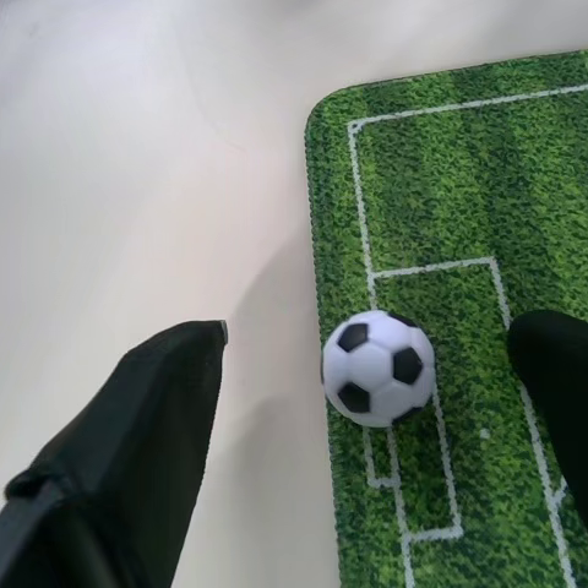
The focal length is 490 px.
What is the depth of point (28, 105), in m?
0.159
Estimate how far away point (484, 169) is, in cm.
12.8
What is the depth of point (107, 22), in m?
0.171
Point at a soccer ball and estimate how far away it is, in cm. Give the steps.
Location: (377, 369)
Edge pixels: (378, 310), (378, 428)
Size in pixels = 428 - 310 = 118 px
Actual size: about 2.4 cm
Depth = focal length * actual size / size in pixels = 490 * 2.4 / 118 = 10.0 cm
